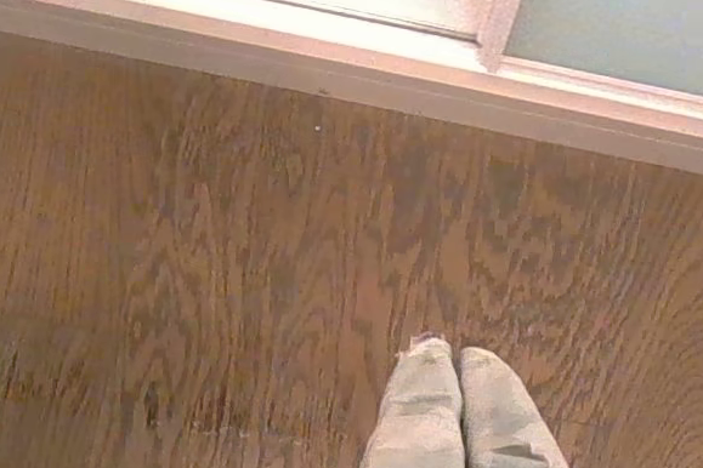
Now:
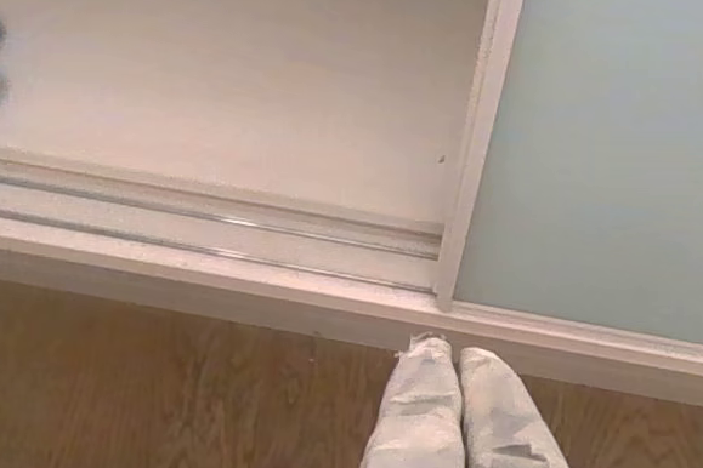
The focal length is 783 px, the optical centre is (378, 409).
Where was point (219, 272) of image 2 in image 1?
[190, 7]
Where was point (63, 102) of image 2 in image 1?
out of view
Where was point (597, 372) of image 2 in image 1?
[683, 152]
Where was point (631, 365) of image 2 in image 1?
out of view
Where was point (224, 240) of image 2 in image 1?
out of view
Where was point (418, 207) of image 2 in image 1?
out of view
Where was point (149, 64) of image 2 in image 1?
out of view
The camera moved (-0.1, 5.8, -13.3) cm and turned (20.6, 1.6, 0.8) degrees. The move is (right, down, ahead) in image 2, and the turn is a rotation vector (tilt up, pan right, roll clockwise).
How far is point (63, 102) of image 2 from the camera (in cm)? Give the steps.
Match in image 1: out of view, so can't triangulate
Estimated depth ≈ 79.8 cm
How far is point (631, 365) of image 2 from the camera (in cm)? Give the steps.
Match in image 1: out of view, so can't triangulate
Estimated depth ≈ 74.6 cm
